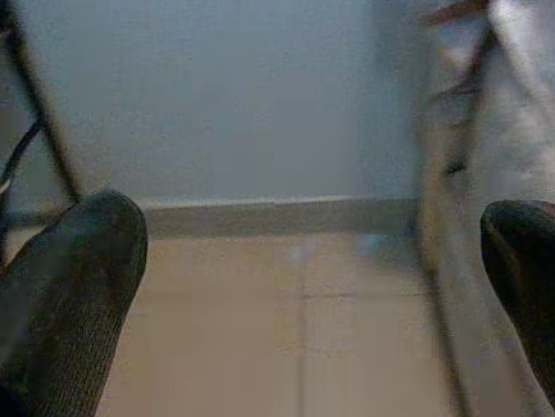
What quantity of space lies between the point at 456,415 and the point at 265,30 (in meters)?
0.694

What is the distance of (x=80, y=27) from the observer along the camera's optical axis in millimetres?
887

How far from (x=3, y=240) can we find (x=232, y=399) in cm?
63.9

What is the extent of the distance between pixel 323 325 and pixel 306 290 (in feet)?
0.300

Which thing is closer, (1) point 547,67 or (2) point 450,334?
(1) point 547,67

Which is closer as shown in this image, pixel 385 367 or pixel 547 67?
pixel 547 67

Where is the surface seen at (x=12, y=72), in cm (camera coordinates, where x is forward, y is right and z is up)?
(93.6, -48.9, 25.0)

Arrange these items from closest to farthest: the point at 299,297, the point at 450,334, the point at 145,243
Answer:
the point at 145,243
the point at 450,334
the point at 299,297

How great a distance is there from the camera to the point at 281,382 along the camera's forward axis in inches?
35.43

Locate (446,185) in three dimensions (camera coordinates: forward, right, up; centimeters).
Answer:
(80.8, 26.3, 3.6)

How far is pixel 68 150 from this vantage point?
1.052 m

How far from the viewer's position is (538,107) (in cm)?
48.1

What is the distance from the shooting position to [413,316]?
3.167ft

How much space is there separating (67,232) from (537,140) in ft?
1.605

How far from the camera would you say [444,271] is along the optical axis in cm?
85.5

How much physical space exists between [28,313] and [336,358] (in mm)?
901

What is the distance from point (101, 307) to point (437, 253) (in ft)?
2.971

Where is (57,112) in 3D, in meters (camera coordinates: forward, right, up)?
(0.997, -0.430, 0.187)

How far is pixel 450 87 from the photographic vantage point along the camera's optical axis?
706mm

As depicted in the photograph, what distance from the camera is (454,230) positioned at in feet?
2.546

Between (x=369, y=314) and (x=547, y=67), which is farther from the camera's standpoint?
(x=369, y=314)

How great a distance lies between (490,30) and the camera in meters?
0.615

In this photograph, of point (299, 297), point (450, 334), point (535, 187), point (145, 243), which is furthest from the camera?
point (299, 297)
